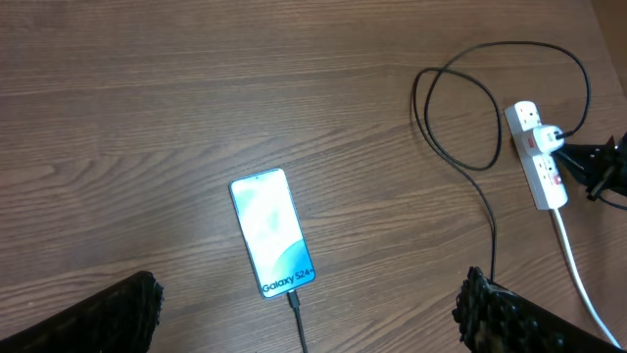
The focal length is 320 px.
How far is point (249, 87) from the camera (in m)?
0.457
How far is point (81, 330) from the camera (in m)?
0.066
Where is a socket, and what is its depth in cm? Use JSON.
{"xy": [547, 187], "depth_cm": 57.8}
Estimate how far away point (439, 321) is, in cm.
48.3
